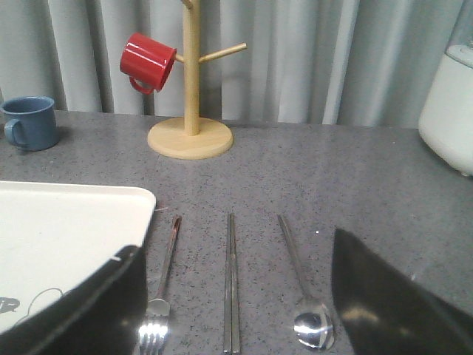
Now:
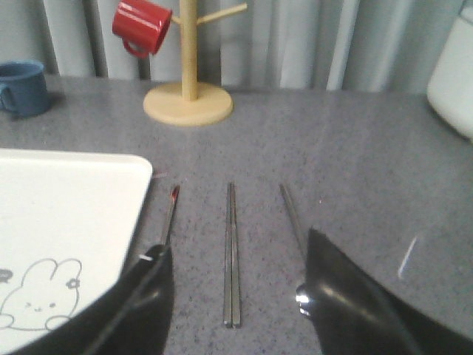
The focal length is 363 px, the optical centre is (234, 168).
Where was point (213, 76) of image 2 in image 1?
[213, 111]
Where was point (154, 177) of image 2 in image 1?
[157, 208]
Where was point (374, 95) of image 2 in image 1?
[368, 129]
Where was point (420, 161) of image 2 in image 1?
[413, 193]
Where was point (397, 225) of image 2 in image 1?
[392, 255]
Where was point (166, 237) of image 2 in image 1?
[168, 267]
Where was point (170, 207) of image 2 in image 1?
[172, 238]
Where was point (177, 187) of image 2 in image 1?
[179, 218]
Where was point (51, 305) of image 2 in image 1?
hidden
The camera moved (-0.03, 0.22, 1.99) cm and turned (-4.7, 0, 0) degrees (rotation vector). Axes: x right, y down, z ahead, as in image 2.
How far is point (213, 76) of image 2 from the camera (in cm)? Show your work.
In image 1: (213, 111)
Lens distortion: small
Without the rotation = (213, 111) rotated by (4.7, 0, 0) degrees = (213, 80)
Parallax in y = 80 - 76 = 4 px, too small to triangulate
Depth ≈ 70.8 cm
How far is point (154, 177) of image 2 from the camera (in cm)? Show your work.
In image 1: (157, 208)
Lens distortion: small
Without the rotation = (157, 208) rotated by (4.7, 0, 0) degrees = (157, 178)
Parallax in x = 157 - 154 = 3 px, too small to triangulate
Depth ≈ 45.0 cm
